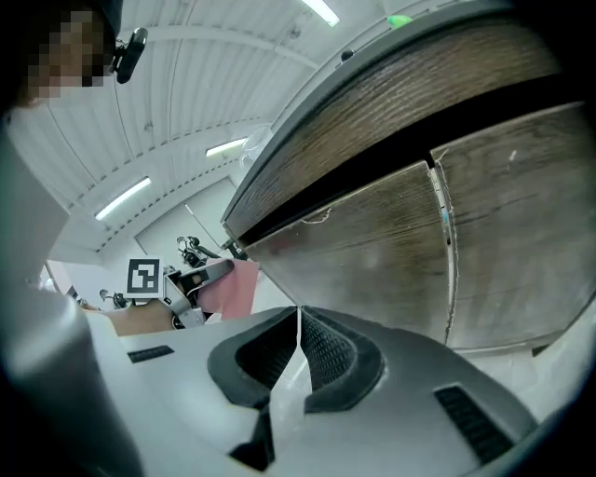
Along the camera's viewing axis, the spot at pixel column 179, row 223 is 3.20 meters out.
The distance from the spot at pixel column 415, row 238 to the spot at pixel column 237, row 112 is 3.75 meters.
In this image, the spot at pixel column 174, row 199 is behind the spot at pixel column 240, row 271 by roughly 2.78 meters.
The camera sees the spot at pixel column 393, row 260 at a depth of 0.15 meters.
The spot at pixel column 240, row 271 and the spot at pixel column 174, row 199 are 4.45 meters apart.
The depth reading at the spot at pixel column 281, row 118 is 3.19 meters.
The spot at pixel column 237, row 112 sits 2.29 meters from the camera.
